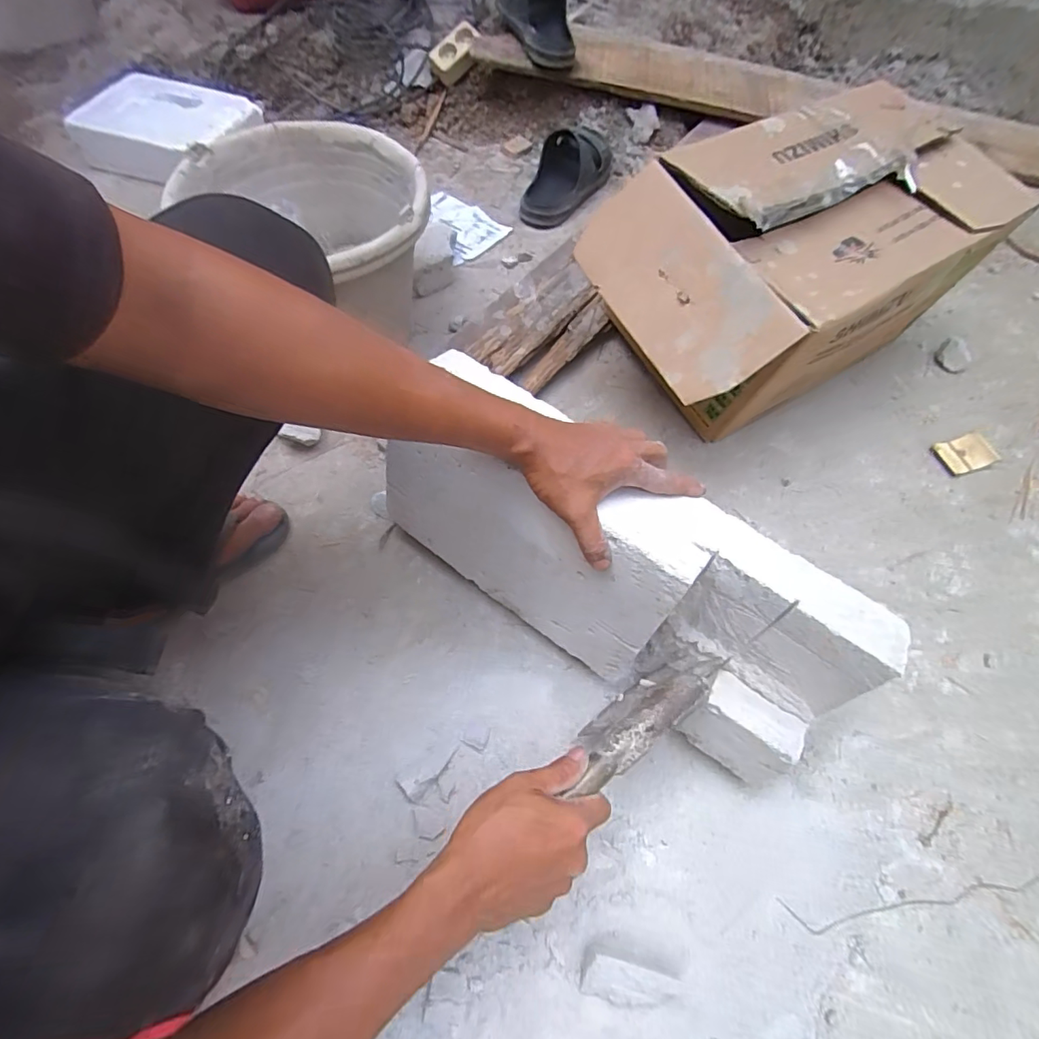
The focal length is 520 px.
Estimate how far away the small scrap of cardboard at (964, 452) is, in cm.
75.4
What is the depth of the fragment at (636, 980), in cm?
43.5
